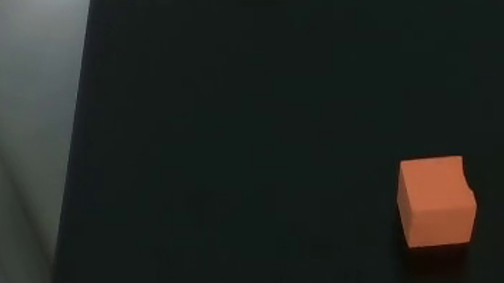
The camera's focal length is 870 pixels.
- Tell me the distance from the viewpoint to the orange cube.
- 53.2 cm
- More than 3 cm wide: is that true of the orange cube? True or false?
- true
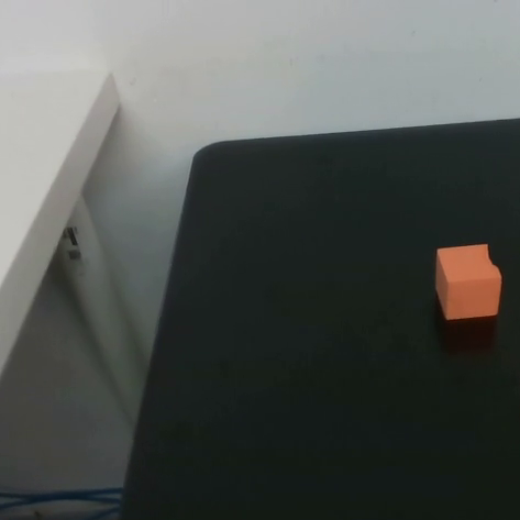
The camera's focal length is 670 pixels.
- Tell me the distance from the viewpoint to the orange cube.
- 50.1 cm
